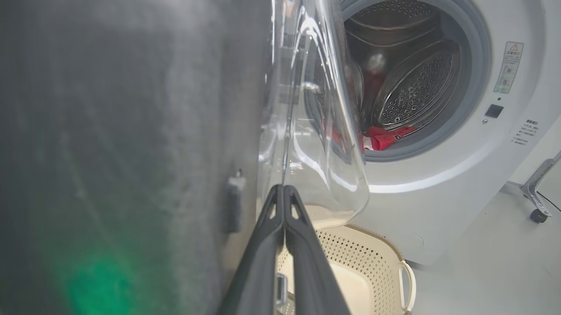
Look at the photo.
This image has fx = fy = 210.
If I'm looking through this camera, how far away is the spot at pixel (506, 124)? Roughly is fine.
Roughly 14 inches.
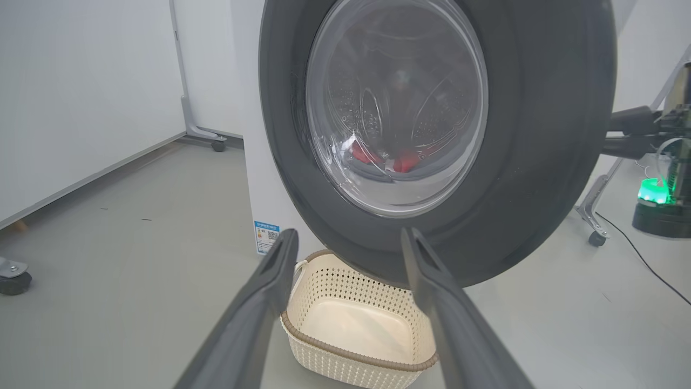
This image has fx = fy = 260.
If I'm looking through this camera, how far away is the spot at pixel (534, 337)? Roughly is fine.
Roughly 24 inches.
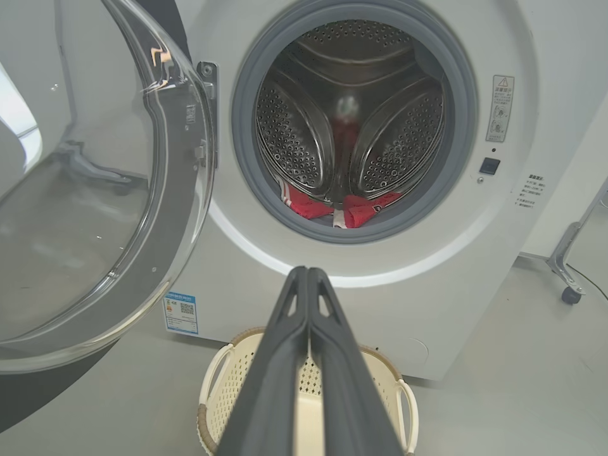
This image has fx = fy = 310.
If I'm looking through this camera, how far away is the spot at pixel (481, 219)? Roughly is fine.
Roughly 17 inches.
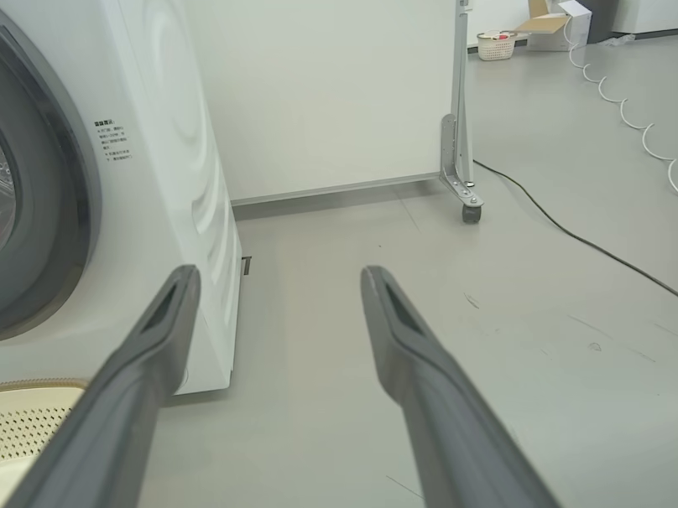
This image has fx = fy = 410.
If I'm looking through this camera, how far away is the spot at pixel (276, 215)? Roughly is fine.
Roughly 47 inches.
